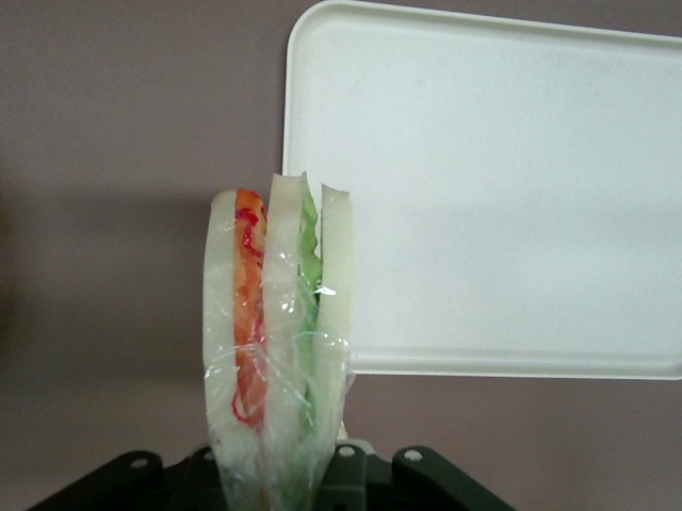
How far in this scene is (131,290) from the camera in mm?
314

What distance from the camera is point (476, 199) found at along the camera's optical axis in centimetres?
31.7

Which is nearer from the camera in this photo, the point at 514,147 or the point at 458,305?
the point at 514,147

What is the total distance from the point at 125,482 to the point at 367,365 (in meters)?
0.253

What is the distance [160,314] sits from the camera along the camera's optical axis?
1.053 feet

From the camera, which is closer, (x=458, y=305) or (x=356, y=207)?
(x=356, y=207)

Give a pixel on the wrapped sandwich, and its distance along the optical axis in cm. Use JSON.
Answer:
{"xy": [280, 341], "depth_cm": 12.7}

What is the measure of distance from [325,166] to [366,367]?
164 millimetres

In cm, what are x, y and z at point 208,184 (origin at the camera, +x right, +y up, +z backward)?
(-9.9, 5.5, -30.0)

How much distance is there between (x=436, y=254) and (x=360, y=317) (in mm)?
78

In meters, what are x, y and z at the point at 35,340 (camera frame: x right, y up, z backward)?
(-0.238, -0.061, -0.318)

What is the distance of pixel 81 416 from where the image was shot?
33.6cm

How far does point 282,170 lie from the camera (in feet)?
0.979

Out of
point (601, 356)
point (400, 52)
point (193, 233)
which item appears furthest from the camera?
point (601, 356)

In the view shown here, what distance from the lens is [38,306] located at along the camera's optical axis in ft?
1.022

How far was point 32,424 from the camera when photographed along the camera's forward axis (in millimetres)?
335

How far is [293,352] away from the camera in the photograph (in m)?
0.128

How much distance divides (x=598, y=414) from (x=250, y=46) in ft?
1.393
